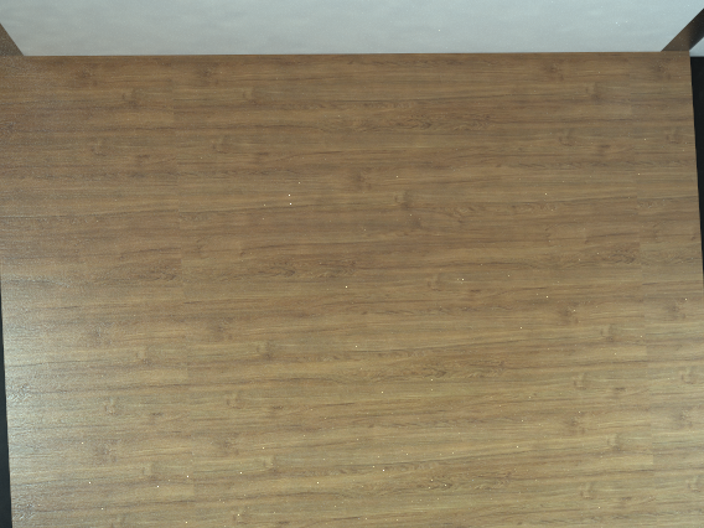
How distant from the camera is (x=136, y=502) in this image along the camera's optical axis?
6716 mm

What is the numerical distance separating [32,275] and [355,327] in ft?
6.45

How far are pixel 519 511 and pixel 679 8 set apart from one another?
10.5 feet

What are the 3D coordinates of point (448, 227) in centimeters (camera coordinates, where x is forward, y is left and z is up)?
(707, -62, 23)

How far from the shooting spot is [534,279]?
7.05m

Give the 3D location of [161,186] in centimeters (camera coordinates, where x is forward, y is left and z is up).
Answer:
(700, 116, 46)

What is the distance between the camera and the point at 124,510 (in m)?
6.70

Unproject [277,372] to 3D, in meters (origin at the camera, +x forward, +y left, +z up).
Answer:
(6.87, 0.47, -0.68)

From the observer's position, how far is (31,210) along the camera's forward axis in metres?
6.93

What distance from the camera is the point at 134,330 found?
6.87 meters

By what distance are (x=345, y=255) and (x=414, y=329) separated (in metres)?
0.63

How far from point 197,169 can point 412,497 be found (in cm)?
244

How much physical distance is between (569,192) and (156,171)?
261 centimetres

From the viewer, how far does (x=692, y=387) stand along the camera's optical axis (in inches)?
276

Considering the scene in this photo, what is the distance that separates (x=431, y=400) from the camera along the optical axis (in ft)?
22.6

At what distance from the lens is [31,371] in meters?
6.80

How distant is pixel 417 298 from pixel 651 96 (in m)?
2.06

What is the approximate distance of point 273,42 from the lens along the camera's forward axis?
22.8 ft
